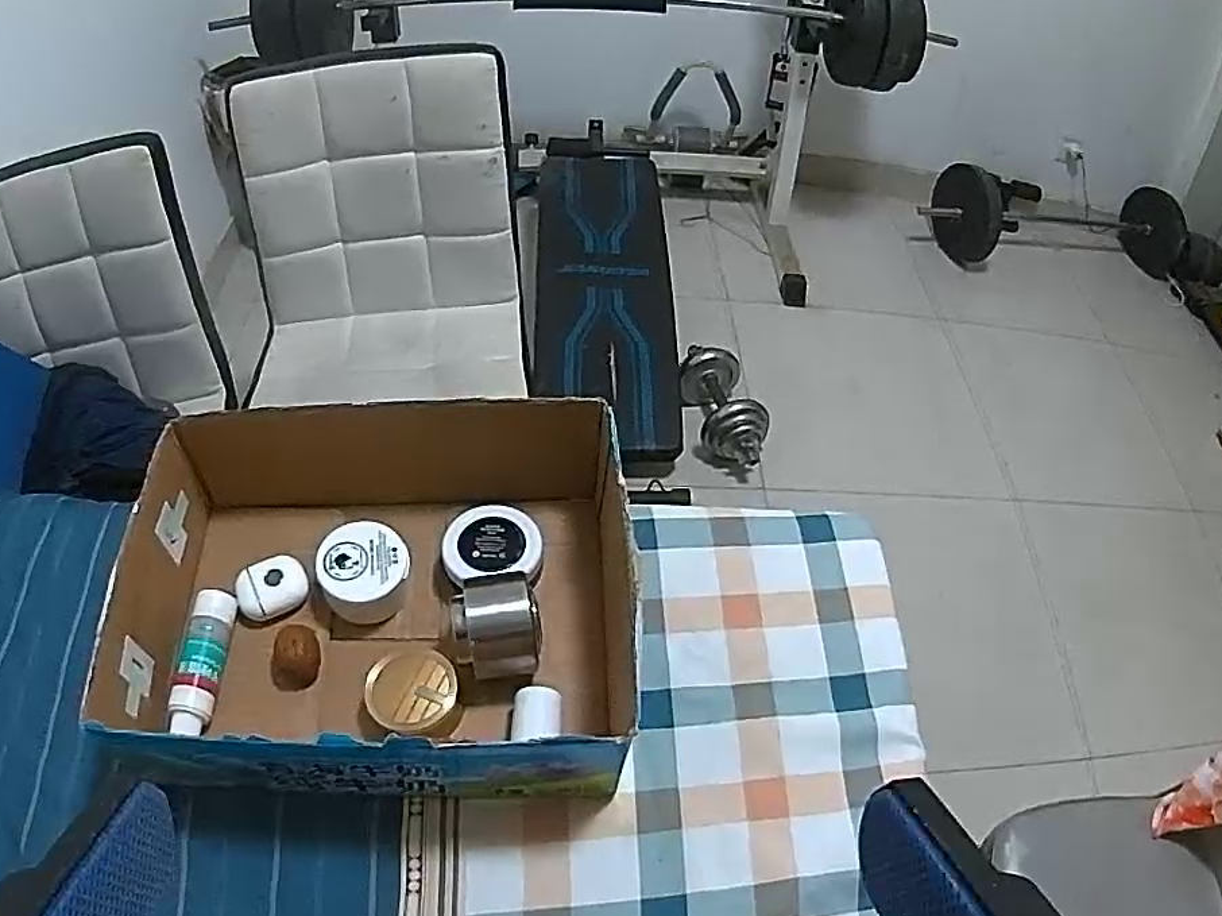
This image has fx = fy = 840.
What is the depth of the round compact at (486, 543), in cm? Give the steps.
Physical size ≈ 7.2 cm
Edge pixels: (442, 547), (542, 540)
Apparent size = √((542 - 442)² + (547 - 540)²) = 100 px
Depth = focal length · physical size / apparent size = 840 · 7.2 / 100 = 60.5 cm
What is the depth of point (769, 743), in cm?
53.0
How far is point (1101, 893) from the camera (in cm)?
68.2
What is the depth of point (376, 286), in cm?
120.6
